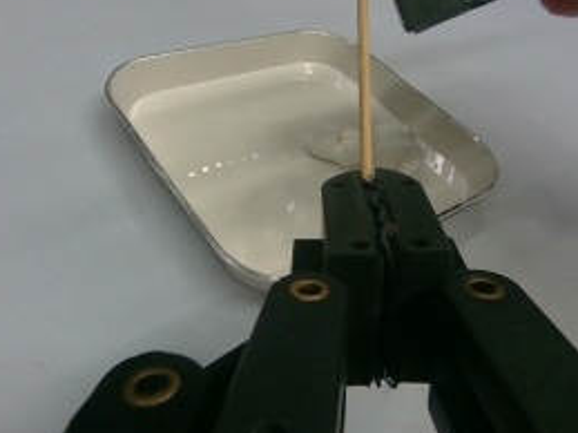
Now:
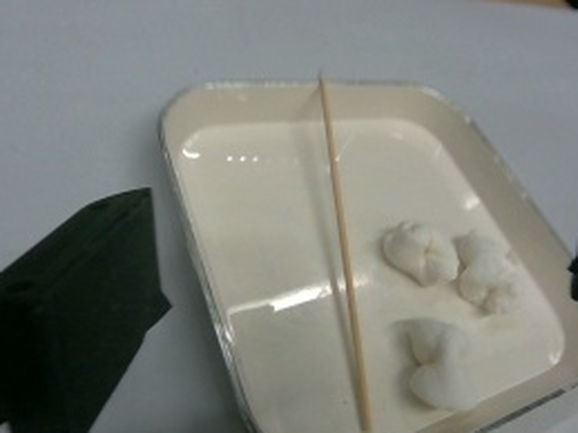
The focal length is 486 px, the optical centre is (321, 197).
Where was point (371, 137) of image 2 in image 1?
[282, 77]
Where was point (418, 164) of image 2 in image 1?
[325, 88]
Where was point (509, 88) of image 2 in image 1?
[394, 23]
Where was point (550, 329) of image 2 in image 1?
[451, 177]
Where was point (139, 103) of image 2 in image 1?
[88, 89]
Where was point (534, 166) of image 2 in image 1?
[423, 74]
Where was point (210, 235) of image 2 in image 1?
[169, 163]
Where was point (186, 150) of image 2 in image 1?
[135, 112]
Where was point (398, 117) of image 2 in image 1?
[301, 59]
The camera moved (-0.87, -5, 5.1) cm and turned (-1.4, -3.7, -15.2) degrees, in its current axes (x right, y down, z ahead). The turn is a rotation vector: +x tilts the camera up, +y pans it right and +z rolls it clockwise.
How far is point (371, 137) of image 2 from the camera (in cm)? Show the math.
Match in image 1: (282, 77)
Lens distortion: small
Corrected for the turn = (282, 77) rotated by (1.4, 3.7, 15.2) degrees = (347, 63)
Disparity in y = 63 - 137 = -74 px
Pixels from centre = 63 - 197 = -134 px
Depth = (focal length * move down - pixels from centre * move ahead) / disparity = (486 * (-5) - (-134) * 5.1) / (-74) = (-2430 - (-683.4)) / (-74) = -1746.6 / (-74) = 23.6 cm
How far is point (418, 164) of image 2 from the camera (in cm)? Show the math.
Match in image 1: (325, 88)
Lens distortion: small
Corrected for the turn = (325, 88) rotated by (1.4, 3.7, 15.2) degrees = (387, 84)
Disparity in y = 84 - 164 = -80 px
Pixels from centre = 84 - 197 = -113 px
Depth = (focal length * move down - pixels from centre * move ahead) / disparity = (486 * (-5) - (-113) * 5.1) / (-80) = (-2430 - (-576.3)) / (-80) = -1853.7 / (-80) = 23.2 cm
